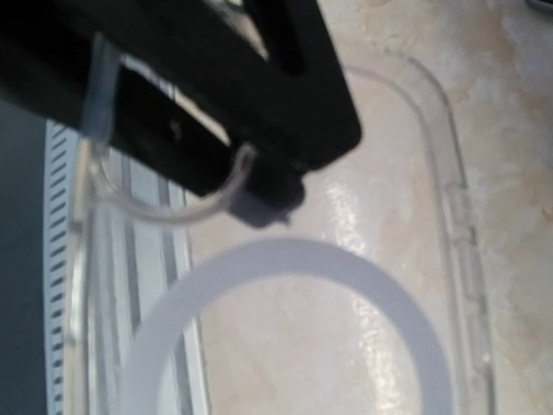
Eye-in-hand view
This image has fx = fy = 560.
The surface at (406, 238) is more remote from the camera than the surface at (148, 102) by 131 mm.
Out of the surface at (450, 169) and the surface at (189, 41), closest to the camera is the surface at (189, 41).
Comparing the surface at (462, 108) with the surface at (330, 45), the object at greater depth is the surface at (462, 108).
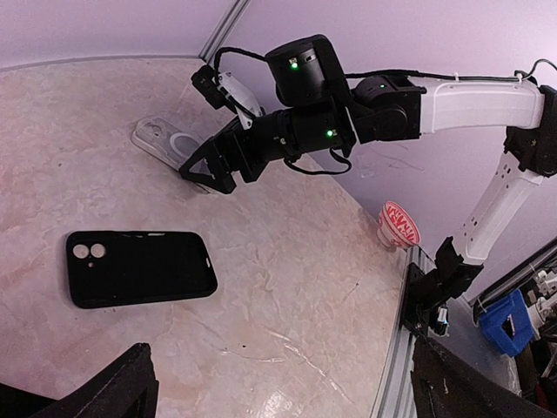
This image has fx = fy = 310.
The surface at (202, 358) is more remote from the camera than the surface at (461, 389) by 196 mm.
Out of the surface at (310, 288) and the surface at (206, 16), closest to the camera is the surface at (310, 288).
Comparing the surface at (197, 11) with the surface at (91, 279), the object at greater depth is the surface at (197, 11).
